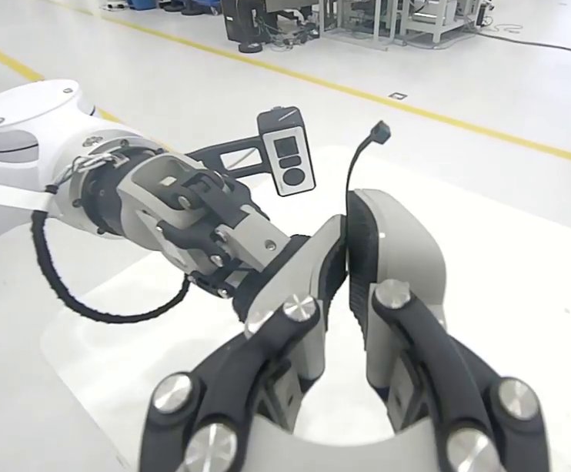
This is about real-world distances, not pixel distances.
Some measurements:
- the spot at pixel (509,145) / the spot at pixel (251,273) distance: 2314 mm
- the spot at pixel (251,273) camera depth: 199 mm
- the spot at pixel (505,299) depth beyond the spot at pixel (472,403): 358 mm
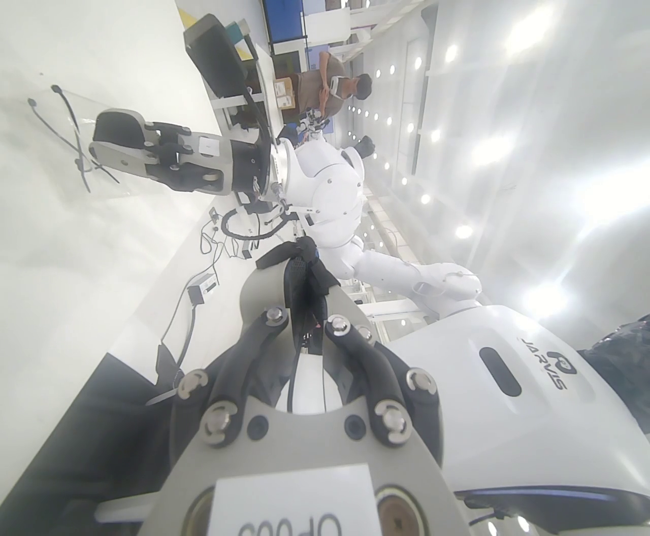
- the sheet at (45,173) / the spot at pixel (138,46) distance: 297 mm
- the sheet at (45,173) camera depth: 213 mm
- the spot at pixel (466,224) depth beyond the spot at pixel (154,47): 3782 mm
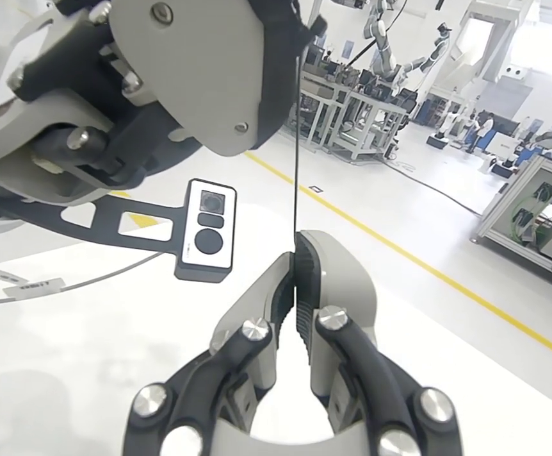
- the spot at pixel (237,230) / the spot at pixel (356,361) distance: 517 mm
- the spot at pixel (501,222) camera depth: 2681 mm
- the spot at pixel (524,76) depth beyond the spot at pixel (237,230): 4745 mm
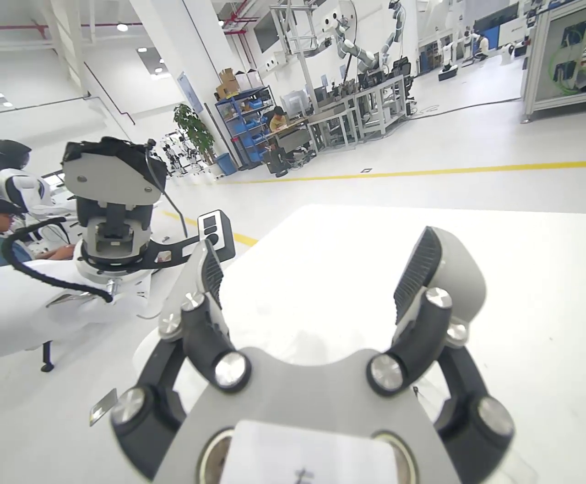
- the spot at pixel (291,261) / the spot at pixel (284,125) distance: 4238 mm
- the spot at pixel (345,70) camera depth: 3718 mm
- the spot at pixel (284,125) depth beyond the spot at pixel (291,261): 3634 mm
